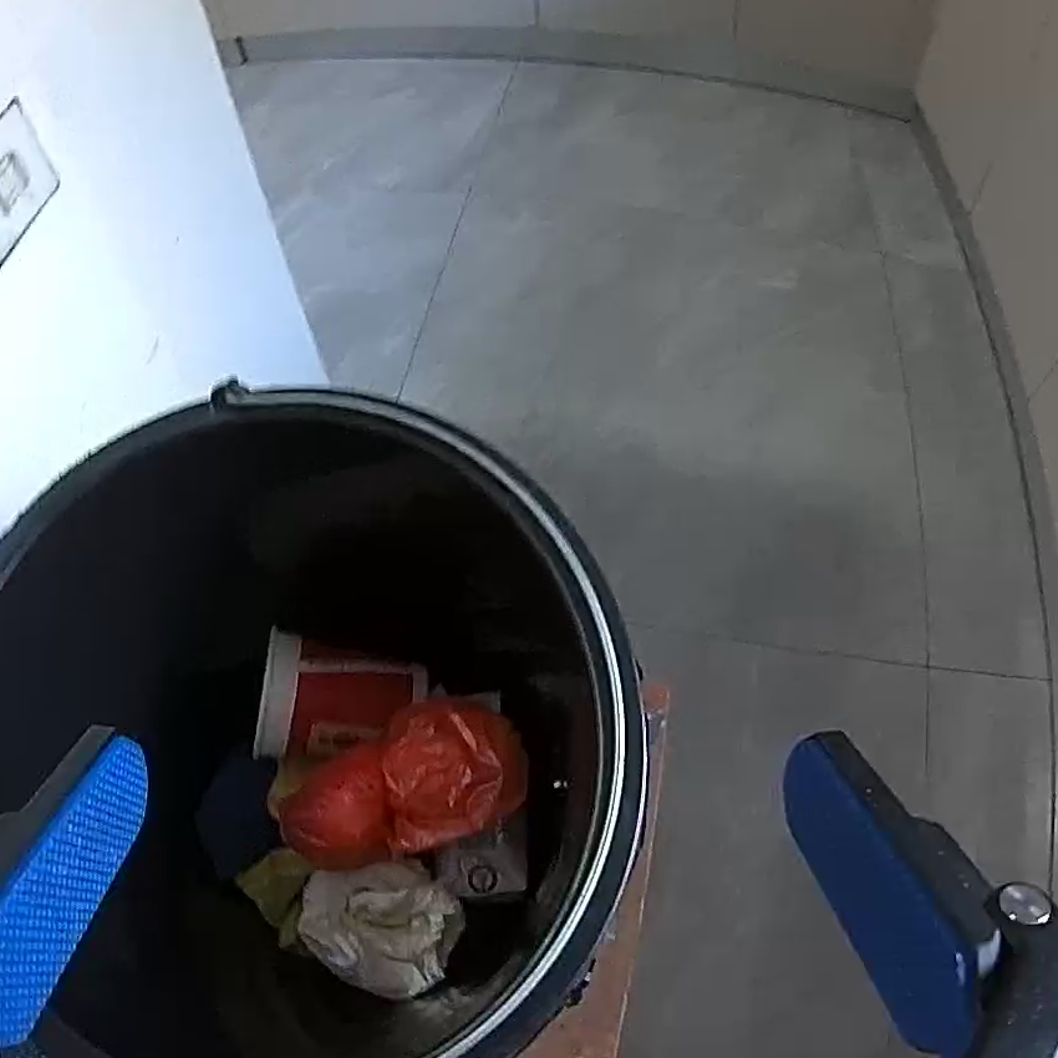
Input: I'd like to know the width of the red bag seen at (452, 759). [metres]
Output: It measures about 0.057 m.
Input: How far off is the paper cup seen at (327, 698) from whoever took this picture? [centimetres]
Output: Roughly 34.7 cm.
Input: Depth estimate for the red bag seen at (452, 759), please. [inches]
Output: The red bag seen at (452, 759) sits about 11.7 in away.
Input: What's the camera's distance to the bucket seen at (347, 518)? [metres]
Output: The camera is 0.305 m from the bucket seen at (347, 518).
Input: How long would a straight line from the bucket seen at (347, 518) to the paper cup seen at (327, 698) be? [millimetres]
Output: Around 96 mm, point to point.
